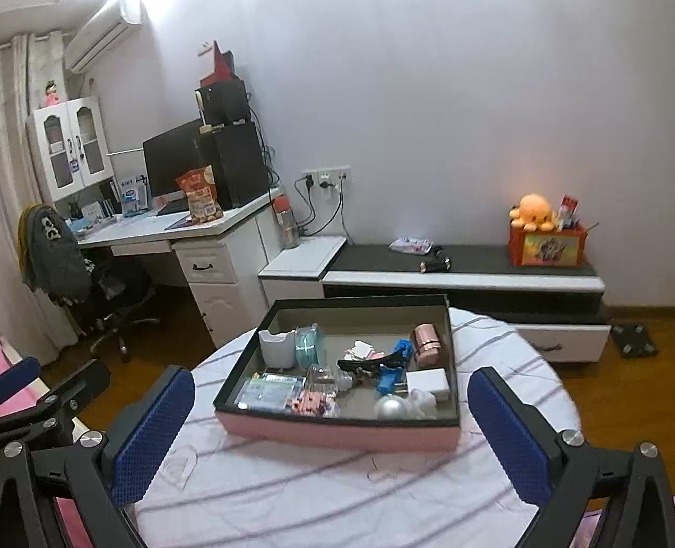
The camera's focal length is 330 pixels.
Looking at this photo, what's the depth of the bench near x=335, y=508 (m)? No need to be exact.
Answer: It's roughly 0.26 m from the lens.
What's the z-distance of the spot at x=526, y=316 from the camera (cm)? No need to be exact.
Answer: The spot at x=526, y=316 sits about 108 cm away.
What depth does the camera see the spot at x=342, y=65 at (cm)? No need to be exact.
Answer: 124 cm from the camera.
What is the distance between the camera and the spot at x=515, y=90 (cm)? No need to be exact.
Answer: Close to 106 cm.
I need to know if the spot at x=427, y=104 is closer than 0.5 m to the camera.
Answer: nope
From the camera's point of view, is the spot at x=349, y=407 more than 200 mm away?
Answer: yep
